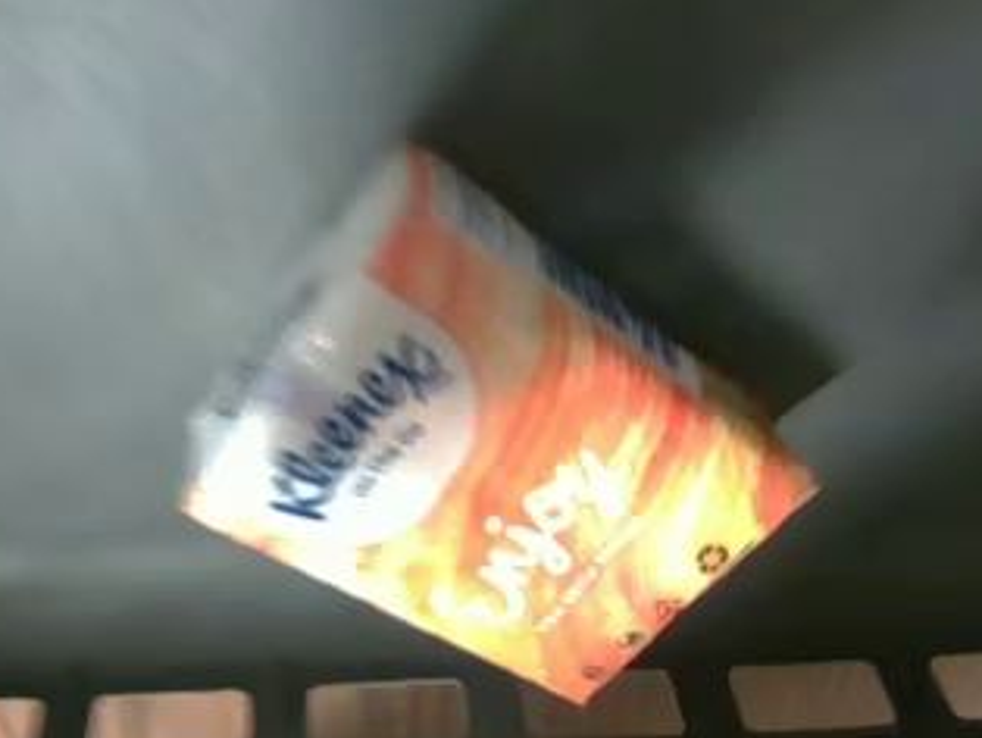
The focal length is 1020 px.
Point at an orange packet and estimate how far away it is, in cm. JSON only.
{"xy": [470, 448], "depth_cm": 11.7}
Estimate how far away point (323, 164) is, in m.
0.131
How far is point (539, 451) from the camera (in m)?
0.119
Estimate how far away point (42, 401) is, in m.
0.152
